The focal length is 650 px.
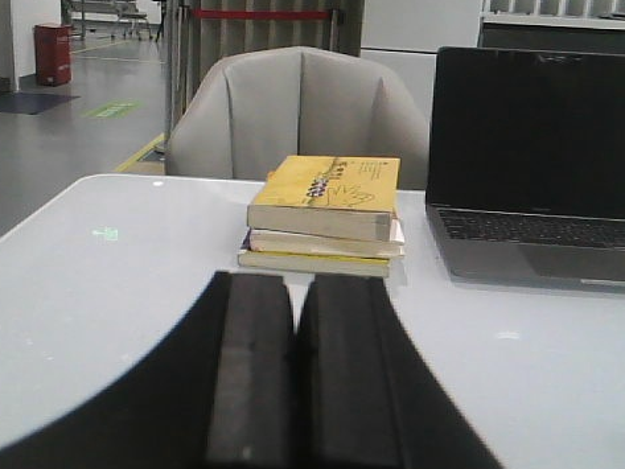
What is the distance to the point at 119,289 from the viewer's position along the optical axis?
59.8cm

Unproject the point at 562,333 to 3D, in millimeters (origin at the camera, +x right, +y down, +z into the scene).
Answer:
(212, 83, 570)

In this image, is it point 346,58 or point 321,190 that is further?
point 346,58

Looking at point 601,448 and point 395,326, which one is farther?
point 601,448

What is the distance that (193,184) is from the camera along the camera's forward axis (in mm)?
907

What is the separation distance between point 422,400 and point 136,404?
34mm

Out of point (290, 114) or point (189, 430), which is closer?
point (189, 430)

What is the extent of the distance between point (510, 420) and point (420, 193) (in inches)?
19.43

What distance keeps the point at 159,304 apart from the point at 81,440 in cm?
52.3

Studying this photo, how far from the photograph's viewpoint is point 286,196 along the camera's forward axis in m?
0.68

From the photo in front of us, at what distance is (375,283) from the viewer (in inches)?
4.45

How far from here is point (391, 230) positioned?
2.185 feet

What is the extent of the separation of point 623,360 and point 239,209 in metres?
0.46

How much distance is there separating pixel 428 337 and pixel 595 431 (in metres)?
0.14

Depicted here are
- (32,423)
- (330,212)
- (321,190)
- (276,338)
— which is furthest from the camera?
(321,190)

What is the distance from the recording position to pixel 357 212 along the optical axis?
633mm

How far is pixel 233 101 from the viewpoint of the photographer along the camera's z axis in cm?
115.0

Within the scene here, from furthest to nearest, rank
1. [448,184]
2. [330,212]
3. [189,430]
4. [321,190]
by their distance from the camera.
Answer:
[448,184] → [321,190] → [330,212] → [189,430]

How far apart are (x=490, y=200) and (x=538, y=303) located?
24.4 centimetres

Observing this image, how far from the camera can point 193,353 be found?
9.0 centimetres

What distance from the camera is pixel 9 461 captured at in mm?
64

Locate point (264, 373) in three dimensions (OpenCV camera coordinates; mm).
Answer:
(-6, 18, 89)

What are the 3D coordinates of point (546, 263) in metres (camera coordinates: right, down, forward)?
(0.242, 0.029, 0.685)
